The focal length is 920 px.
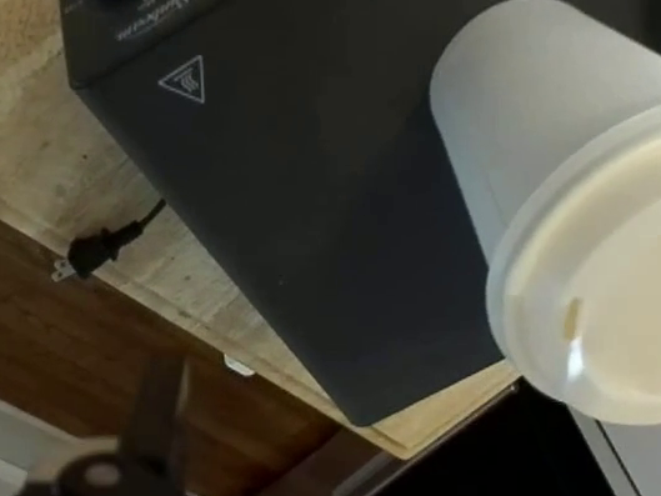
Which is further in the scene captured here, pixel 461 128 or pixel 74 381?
pixel 74 381

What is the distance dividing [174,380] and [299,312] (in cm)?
21.7

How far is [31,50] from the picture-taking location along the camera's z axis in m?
0.48

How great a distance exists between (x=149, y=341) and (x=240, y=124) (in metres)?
1.51

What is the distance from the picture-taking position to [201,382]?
187.6 cm

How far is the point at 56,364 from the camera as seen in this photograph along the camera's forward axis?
1742 mm

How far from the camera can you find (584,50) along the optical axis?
0.834ft

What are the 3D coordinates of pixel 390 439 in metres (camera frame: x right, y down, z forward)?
(0.047, 0.153, 0.734)

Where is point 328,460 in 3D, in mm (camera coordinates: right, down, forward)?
(-8, 471, 2022)

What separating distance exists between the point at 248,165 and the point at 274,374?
0.36 metres

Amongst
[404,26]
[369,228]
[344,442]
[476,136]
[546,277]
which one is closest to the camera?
[546,277]

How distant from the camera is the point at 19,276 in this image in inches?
62.87

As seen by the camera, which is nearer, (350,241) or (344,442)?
(350,241)

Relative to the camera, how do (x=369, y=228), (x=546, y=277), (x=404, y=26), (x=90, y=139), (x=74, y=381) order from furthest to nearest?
(x=74, y=381)
(x=90, y=139)
(x=369, y=228)
(x=404, y=26)
(x=546, y=277)

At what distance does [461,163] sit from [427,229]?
71mm

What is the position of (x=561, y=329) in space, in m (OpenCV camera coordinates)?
(0.054, 0.019, 0.218)

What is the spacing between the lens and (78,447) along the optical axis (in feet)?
6.08

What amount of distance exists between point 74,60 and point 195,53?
0.138ft

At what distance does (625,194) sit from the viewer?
0.21m

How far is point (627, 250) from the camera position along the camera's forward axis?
0.21 metres

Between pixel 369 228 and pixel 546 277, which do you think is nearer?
pixel 546 277

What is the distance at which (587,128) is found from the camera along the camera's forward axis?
22.3 cm
